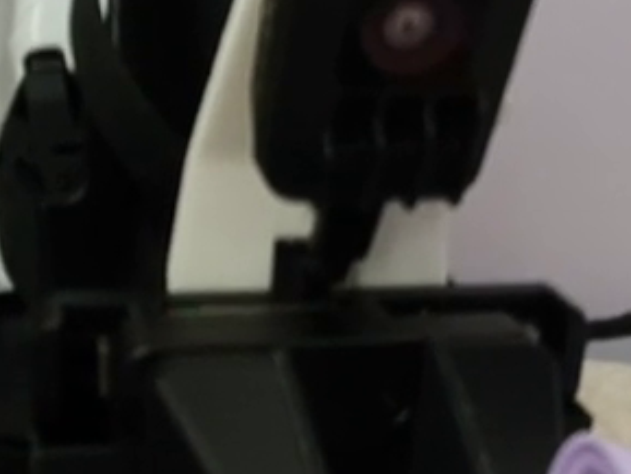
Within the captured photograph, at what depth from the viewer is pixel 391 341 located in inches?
6.90

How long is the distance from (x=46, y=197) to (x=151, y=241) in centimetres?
4.4

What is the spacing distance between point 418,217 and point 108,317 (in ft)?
0.191

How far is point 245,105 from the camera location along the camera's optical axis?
7.06 inches

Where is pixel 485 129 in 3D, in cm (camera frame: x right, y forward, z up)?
(2.5, 16.1, 1.6)

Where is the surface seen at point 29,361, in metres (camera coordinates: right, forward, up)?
(-0.046, 0.180, -0.020)

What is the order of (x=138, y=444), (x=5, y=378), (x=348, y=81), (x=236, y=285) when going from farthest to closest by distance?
(x=5, y=378) > (x=236, y=285) > (x=138, y=444) > (x=348, y=81)

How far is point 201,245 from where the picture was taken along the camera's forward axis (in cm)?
19.2

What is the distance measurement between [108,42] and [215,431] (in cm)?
9.3

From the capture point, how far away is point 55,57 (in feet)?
1.037

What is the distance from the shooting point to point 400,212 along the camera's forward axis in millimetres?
200

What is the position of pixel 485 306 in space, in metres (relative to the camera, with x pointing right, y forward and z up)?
(0.031, 0.202, -0.013)

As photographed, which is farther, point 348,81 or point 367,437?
point 367,437

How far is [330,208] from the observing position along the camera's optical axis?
0.177m

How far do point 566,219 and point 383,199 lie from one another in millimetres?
597

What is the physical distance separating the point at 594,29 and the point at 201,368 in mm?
546

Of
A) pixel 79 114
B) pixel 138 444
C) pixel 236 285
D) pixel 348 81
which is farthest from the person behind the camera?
pixel 79 114

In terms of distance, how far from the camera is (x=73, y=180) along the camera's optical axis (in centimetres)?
29.8

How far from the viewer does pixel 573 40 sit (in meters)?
0.659

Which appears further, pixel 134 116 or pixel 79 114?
pixel 79 114

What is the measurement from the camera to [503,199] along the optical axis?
0.730m

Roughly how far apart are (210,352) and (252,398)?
0.46 inches

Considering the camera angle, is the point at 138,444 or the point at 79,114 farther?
the point at 79,114
